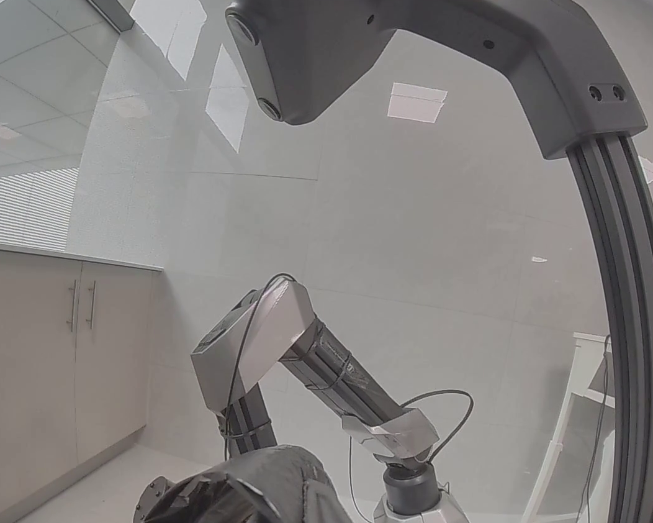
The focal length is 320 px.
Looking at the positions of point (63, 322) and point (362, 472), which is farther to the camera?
point (362, 472)

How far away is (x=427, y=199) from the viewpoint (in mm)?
1158

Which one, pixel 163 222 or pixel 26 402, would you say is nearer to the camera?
pixel 26 402

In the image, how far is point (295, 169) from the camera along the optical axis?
1.208 metres

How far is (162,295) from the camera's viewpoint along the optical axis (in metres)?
1.187

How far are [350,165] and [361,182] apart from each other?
0.260 ft

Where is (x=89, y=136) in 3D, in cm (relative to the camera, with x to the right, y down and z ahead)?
(-110.8, -65.1, 128.5)

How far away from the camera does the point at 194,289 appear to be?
46.48 inches

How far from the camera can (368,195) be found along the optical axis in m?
1.176

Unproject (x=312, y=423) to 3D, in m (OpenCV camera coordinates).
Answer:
(-0.045, 0.596, 1.092)

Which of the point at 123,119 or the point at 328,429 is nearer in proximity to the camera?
the point at 328,429

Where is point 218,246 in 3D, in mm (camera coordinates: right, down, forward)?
(-409, -64, 1193)

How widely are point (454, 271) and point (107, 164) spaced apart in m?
1.546

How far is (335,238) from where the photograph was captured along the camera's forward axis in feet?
3.817

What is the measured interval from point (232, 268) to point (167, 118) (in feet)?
2.473

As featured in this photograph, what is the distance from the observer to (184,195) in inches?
48.42

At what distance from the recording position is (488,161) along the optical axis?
1164mm

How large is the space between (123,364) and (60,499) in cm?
52.8

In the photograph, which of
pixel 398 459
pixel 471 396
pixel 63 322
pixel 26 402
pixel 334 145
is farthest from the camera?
pixel 334 145

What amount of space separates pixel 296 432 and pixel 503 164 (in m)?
1.292

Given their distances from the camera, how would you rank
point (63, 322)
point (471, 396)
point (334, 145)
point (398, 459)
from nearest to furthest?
1. point (398, 459)
2. point (63, 322)
3. point (471, 396)
4. point (334, 145)

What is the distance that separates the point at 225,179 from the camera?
1224 millimetres

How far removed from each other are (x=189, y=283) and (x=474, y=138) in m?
1.233
